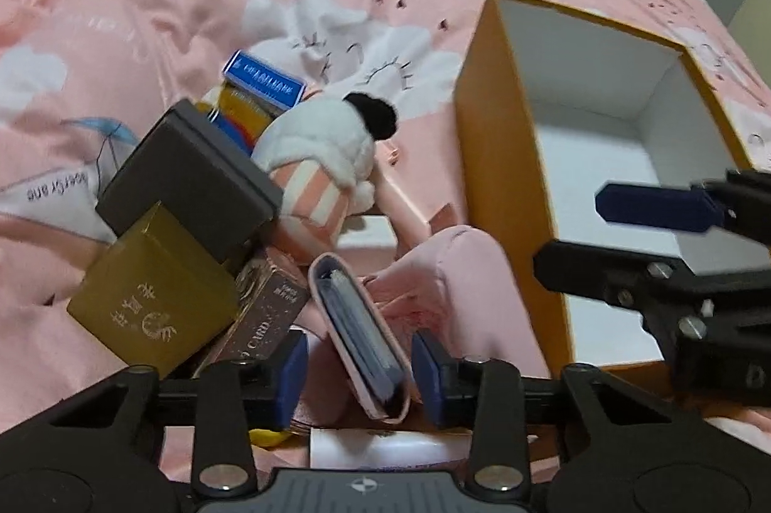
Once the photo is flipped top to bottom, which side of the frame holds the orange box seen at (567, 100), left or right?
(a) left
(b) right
b

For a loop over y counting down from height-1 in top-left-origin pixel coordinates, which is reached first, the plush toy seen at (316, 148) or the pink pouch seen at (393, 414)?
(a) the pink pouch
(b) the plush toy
a

